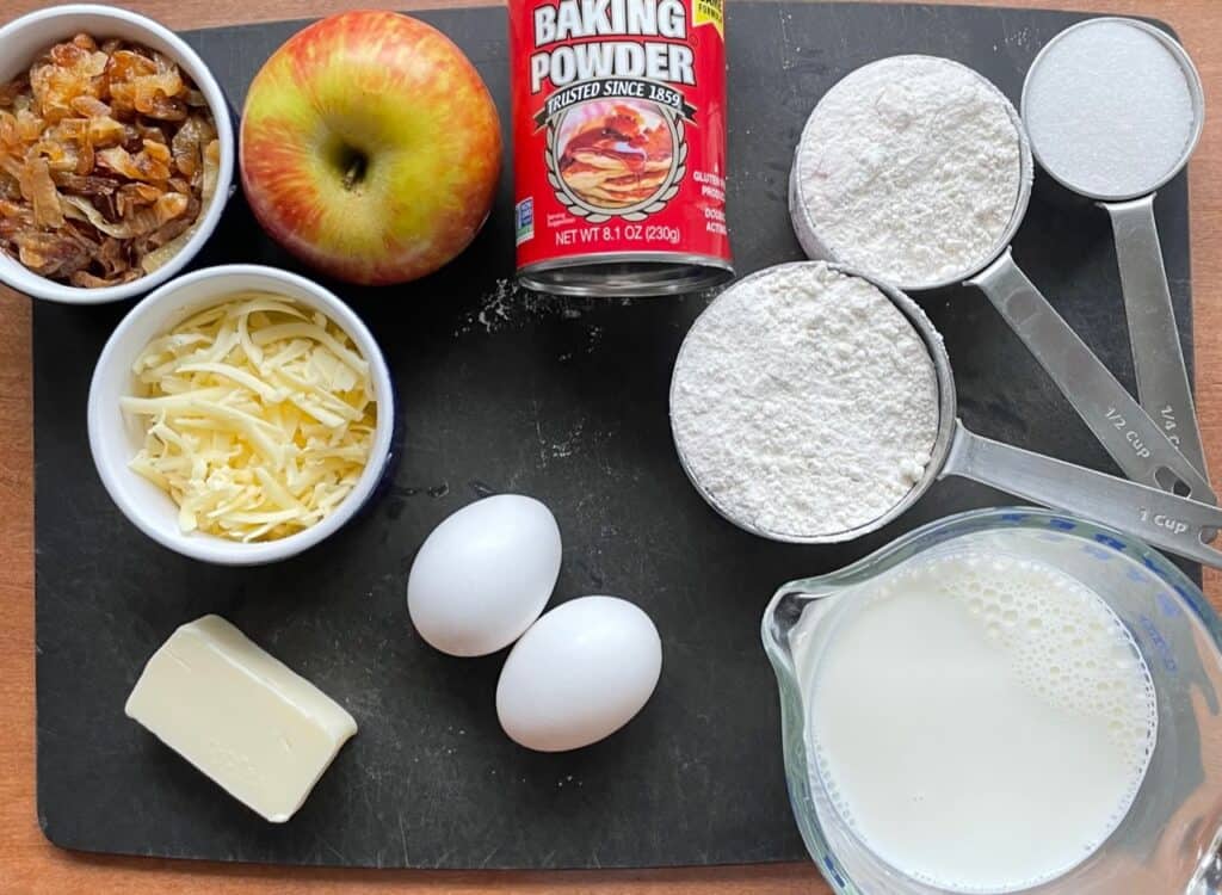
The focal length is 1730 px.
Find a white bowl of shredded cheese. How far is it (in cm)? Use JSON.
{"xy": [240, 414], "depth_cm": 51.6}
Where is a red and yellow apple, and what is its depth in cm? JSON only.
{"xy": [369, 148], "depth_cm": 50.8}
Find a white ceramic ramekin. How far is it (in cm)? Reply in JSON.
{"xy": [130, 431], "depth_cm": 52.6}
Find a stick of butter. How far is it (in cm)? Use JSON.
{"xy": [241, 715], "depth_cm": 53.7}
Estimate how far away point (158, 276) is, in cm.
51.6
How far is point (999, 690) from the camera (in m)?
0.51
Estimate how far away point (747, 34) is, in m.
0.56
